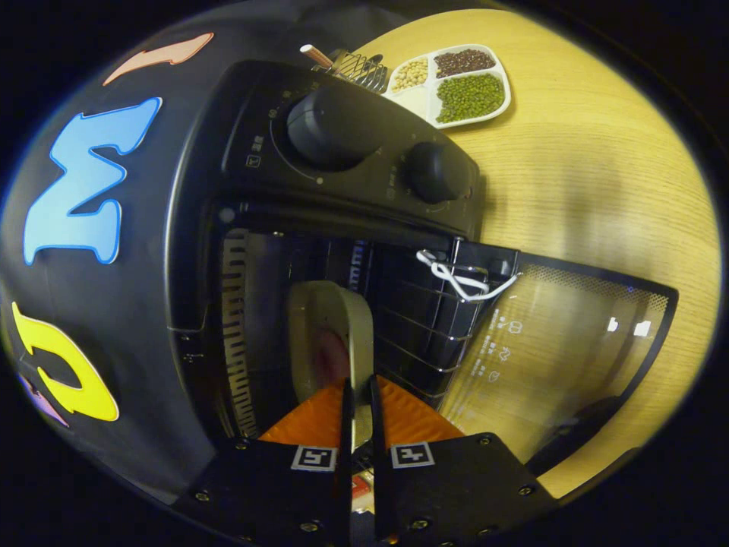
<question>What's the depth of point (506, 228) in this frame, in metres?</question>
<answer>roughly 0.16 metres</answer>
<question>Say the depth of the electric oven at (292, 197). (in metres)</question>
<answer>roughly 0.08 metres</answer>
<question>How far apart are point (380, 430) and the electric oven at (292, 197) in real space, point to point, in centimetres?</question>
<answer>roughly 11 centimetres</answer>
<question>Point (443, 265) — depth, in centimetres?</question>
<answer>roughly 13 centimetres</answer>
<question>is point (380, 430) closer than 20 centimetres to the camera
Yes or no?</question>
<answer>yes</answer>
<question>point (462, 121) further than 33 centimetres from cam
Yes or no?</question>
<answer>no</answer>
